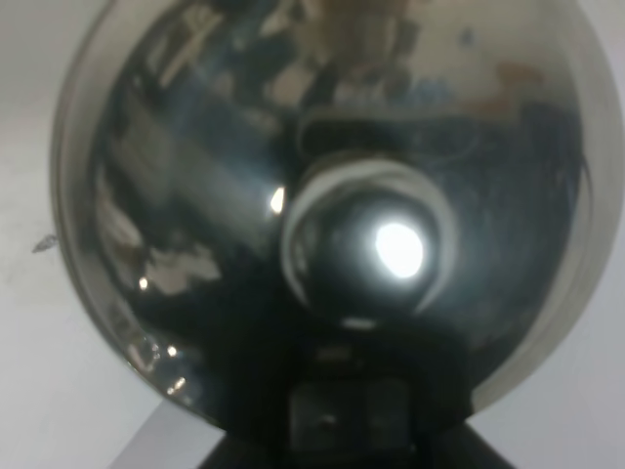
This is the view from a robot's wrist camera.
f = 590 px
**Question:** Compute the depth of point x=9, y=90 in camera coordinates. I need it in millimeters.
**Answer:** 209

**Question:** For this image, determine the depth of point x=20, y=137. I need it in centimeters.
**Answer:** 23.0

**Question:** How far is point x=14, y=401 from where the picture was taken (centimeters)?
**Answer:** 41.0

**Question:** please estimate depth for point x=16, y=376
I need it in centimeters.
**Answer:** 38.3

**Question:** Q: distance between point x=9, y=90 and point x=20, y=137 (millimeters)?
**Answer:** 26

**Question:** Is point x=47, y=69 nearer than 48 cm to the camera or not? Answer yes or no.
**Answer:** Yes.

